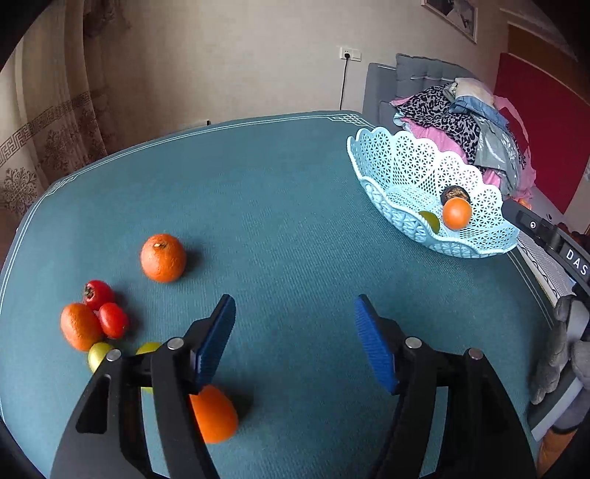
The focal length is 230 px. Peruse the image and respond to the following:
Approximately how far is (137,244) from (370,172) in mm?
266

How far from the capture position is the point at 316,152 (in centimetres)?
32.0

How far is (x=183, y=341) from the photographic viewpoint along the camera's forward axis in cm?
7.4

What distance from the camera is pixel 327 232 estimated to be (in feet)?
0.69

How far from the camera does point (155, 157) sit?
30.7 cm

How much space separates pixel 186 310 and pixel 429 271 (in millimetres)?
210

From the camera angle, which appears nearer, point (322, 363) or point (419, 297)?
point (322, 363)

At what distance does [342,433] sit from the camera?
10.1 cm

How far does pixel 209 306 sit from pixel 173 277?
0.04m

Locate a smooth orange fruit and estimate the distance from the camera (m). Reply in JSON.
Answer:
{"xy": [216, 418], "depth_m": 0.080}

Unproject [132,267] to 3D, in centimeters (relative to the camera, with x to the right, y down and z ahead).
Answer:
(-14.7, 2.3, 17.0)

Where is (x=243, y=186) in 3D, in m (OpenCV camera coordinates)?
(-0.056, -0.064, 0.253)

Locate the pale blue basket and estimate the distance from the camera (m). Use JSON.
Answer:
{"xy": [476, 251], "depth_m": 0.126}

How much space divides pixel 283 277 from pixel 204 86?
4.365 ft

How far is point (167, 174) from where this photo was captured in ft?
0.88

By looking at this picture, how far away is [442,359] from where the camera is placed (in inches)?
2.62

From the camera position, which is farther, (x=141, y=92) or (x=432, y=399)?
(x=141, y=92)

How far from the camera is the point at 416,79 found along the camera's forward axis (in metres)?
1.13

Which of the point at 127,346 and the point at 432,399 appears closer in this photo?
the point at 432,399
